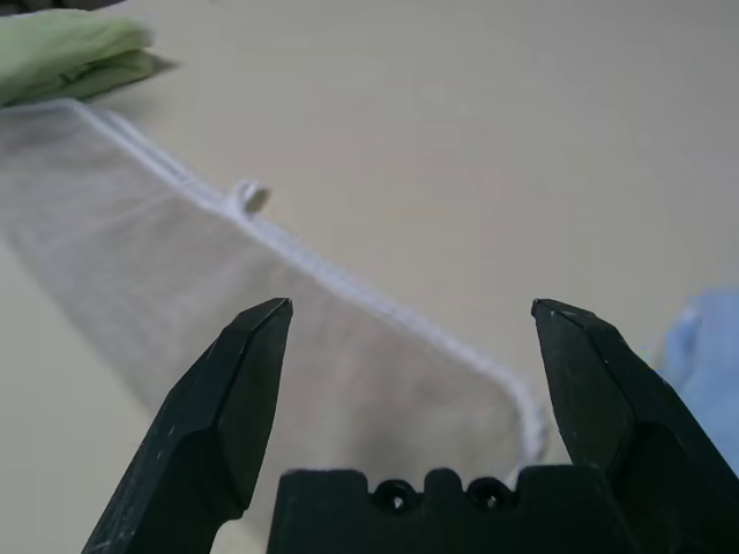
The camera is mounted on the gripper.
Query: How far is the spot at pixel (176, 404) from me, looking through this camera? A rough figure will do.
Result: 0.08 meters
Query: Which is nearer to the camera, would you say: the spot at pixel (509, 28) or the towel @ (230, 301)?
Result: the towel @ (230, 301)
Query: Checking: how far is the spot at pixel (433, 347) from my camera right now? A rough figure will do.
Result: 0.23 meters
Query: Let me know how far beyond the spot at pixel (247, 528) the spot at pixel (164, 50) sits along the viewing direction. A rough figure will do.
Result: 0.35 meters
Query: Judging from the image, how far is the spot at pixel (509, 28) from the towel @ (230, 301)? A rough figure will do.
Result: 0.48 meters
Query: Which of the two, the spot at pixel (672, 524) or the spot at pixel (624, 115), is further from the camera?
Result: the spot at pixel (624, 115)
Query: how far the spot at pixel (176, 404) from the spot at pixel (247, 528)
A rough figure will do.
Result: 0.12 meters
